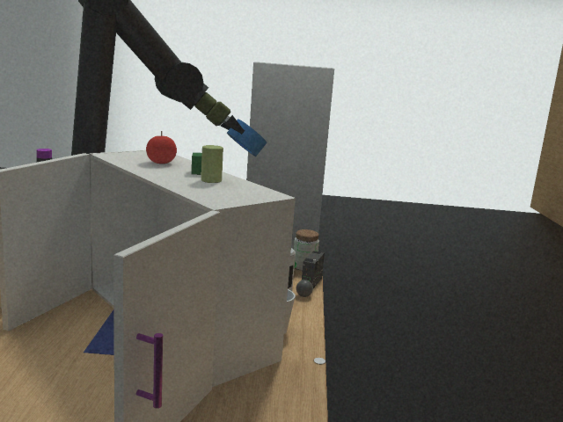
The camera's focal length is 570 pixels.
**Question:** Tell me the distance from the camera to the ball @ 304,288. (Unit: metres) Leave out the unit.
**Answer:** 1.31

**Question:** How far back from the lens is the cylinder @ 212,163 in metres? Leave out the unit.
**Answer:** 1.02

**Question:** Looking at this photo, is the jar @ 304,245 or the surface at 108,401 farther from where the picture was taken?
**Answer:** jar @ 304,245

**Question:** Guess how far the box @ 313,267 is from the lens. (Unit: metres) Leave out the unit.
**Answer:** 1.36

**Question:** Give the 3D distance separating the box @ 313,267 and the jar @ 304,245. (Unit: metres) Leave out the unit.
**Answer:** 0.11

